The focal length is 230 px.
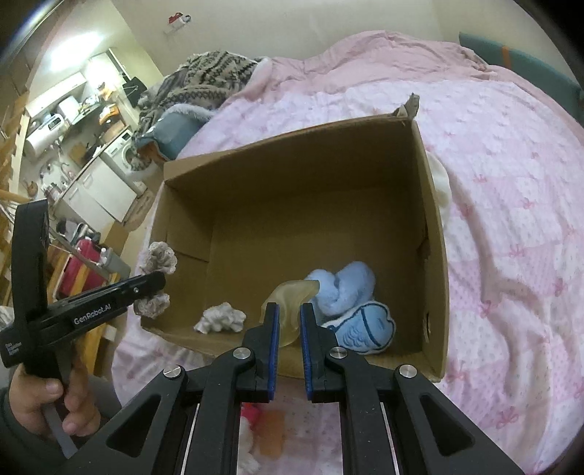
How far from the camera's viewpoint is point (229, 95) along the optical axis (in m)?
0.66

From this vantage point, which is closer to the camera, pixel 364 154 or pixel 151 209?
pixel 364 154

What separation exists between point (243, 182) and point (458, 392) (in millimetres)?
311

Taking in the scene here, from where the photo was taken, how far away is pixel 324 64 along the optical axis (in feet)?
3.09

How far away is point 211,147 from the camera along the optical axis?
519mm

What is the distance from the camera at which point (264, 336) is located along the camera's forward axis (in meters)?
0.09

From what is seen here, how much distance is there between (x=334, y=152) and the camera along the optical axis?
0.611 ft

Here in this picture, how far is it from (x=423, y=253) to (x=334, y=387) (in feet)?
0.51

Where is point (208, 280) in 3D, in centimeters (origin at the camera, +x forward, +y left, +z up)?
(30.7, 11.7, -3.8)

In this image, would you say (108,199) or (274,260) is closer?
(274,260)

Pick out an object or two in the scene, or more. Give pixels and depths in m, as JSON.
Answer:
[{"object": "scrunchie", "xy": [161, 256], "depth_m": 0.196}, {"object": "light blue plush toy", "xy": [347, 289], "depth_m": 0.183}, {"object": "patterned knit blanket", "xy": [204, 80], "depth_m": 0.623}]

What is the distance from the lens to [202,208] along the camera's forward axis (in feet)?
1.00

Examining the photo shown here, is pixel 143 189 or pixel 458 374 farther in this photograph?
pixel 143 189

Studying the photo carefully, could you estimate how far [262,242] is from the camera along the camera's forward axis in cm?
28.3

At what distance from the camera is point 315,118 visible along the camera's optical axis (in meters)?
0.53

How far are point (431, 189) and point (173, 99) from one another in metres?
0.77

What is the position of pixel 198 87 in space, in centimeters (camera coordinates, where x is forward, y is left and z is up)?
(56.6, 31.4, 56.9)

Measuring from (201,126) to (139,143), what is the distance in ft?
0.81
